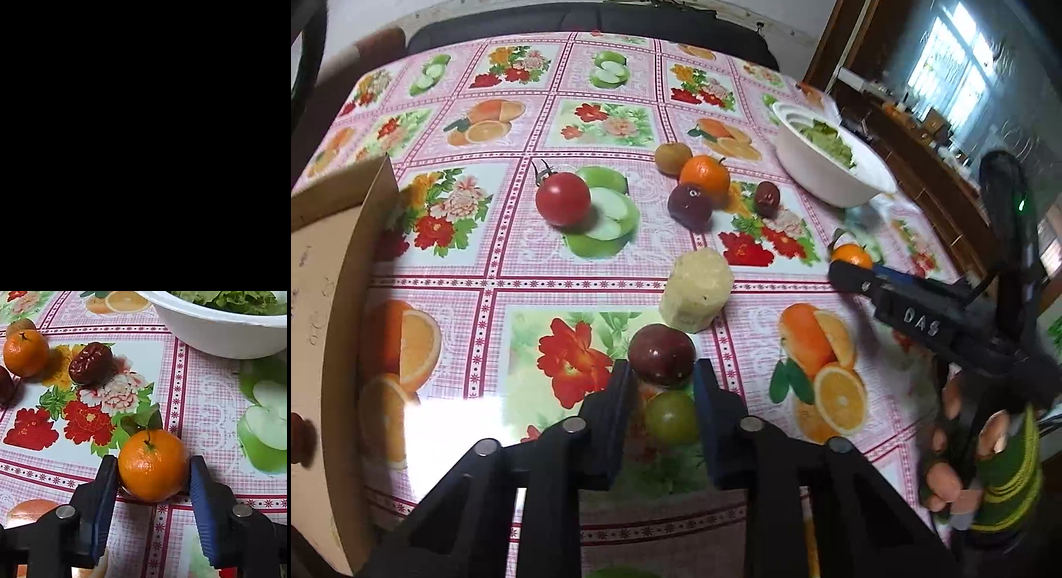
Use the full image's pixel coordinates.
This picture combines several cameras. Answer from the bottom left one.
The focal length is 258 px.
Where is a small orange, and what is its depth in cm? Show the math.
Location: (153, 465)
Endpoints: (118, 467), (187, 465)
Size in the image = sqrt((187 - 118)**2 + (467 - 465)**2) = 69 px
Actual size ~ 3.1 cm
Distance from the camera = focal length * actual size / size in the image = 258 * 3.1 / 69 = 11.6 cm
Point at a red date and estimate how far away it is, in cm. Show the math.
Location: (90, 363)
Endpoints: (71, 379), (111, 352)
Size in the image = sqrt((111 - 71)**2 + (379 - 352)**2) = 48 px
Actual size ~ 3.1 cm
Distance from the camera = focal length * actual size / size in the image = 258 * 3.1 / 48 = 16.7 cm
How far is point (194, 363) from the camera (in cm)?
17.1
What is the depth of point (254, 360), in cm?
16.8
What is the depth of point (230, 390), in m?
0.156
